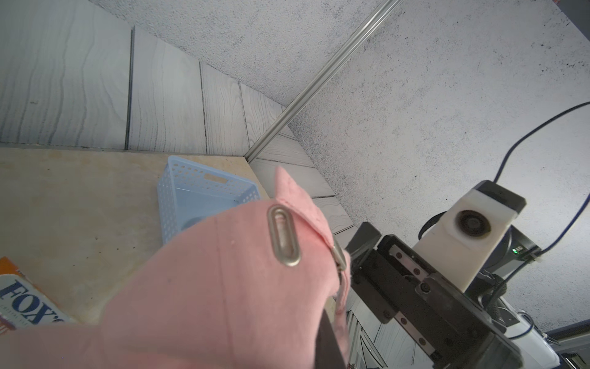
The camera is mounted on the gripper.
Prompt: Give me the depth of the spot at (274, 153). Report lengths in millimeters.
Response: 820

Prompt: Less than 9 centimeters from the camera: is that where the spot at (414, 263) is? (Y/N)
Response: N

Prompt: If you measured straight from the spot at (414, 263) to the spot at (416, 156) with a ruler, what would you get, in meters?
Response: 0.560

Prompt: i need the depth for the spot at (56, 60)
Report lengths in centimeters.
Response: 28.8

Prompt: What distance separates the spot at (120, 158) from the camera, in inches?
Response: 17.2

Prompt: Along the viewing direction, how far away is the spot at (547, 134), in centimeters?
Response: 52.6

